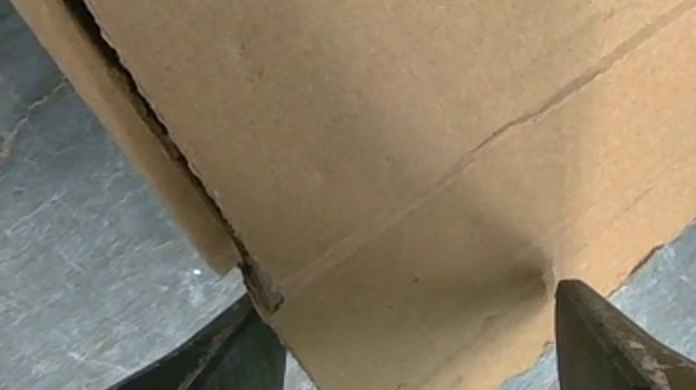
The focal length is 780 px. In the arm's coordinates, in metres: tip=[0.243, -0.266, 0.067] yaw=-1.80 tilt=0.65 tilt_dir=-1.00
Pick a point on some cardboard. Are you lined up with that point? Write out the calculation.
Cardboard: pixel (449, 1)
Where the gripper would land if lowered straight down: (411, 295)
Gap right in the picture: about 0.004 m
Gap up in the picture: about 0.056 m
Picture right, in the arm's axes = (cos(yaw), sin(yaw)) = (cos(-1.80), sin(-1.80)) = (-0.227, -0.974)
Picture up, in the arm's axes = (-sin(yaw), cos(yaw)) = (0.974, -0.227)
Move = gap right * picture right + gap up * picture up = 0.004 * (-0.227, -0.974) + 0.056 * (0.974, -0.227) = (0.054, -0.017) m
Goal = tip + move = (0.243, -0.266) + (0.054, -0.017) = (0.297, -0.283) m
Distance to move = sqrt(0.054^2 + (-0.017)^2) = 0.057 m
Lined up (within 0.02 m)? 0.057 >= 0.02, so no
